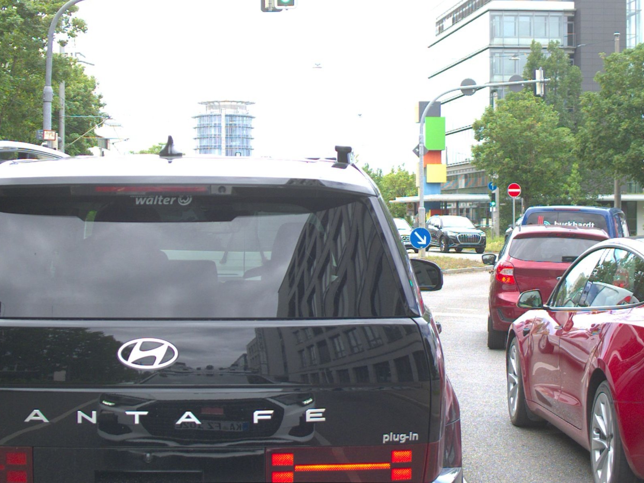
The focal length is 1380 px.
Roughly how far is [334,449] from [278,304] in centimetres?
44

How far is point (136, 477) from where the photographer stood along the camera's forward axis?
12.1 ft

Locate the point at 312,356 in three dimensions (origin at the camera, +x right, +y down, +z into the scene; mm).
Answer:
(-26, 302, 3661)

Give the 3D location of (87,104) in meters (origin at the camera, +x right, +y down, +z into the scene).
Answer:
(-12.81, -7.43, 75.09)

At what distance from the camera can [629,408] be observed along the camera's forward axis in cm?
688

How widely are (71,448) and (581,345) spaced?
491 cm

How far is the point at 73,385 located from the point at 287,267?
26.6 inches

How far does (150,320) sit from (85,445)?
39 cm

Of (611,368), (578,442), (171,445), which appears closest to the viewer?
(171,445)

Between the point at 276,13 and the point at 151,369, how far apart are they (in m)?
23.7

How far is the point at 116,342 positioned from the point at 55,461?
373 millimetres

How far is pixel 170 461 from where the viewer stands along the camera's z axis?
377 cm

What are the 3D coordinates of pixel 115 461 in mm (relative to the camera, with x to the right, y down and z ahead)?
(-551, 584, 3676)

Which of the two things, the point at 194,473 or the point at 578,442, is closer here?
the point at 194,473

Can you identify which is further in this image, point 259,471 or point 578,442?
point 578,442

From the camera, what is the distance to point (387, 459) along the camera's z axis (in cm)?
382

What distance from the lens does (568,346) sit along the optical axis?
336 inches

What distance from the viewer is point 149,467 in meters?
3.78

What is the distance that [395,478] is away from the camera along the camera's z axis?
388cm

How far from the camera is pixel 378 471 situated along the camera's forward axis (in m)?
3.77

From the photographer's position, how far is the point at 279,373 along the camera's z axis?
375 cm

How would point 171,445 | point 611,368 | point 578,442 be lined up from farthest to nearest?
point 578,442
point 611,368
point 171,445
